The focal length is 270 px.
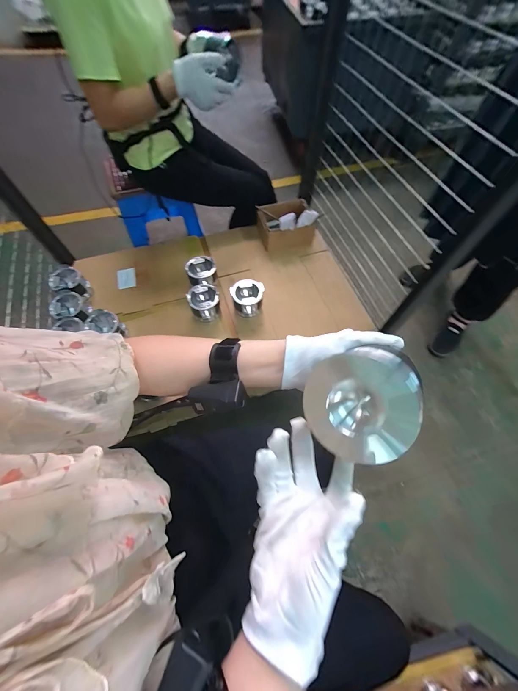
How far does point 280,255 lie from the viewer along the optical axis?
1.036 meters

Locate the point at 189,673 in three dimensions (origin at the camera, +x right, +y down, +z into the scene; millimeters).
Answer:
(-55, 259, 211)

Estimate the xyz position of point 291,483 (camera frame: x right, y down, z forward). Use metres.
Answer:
(0.033, 0.138, 0.266)

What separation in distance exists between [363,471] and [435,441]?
31.9cm

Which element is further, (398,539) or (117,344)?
(398,539)

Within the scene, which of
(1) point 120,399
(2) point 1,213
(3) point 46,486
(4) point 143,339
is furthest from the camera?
(2) point 1,213

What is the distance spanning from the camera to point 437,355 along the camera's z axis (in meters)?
1.221

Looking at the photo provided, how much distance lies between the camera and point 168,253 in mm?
1017

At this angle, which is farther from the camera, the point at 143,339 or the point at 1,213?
the point at 1,213

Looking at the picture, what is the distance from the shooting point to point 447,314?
123.6 centimetres

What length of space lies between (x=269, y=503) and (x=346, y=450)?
90mm

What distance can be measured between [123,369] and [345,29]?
1.053 m

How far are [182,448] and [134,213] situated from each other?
40.74 inches

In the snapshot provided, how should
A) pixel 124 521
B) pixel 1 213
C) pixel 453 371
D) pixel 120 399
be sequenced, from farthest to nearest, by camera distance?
pixel 453 371, pixel 1 213, pixel 120 399, pixel 124 521

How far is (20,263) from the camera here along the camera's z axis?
0.766 metres

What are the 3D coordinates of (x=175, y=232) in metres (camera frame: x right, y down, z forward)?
(-0.480, -0.651, 1.534)

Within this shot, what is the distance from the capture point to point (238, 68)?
0.703m

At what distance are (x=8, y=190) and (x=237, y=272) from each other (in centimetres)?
72.4

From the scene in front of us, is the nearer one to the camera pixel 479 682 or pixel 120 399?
pixel 120 399

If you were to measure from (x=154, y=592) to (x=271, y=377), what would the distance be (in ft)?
0.748

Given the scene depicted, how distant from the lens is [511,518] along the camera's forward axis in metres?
1.135

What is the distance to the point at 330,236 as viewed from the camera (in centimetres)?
102.4

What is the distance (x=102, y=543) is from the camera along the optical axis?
20.0 cm
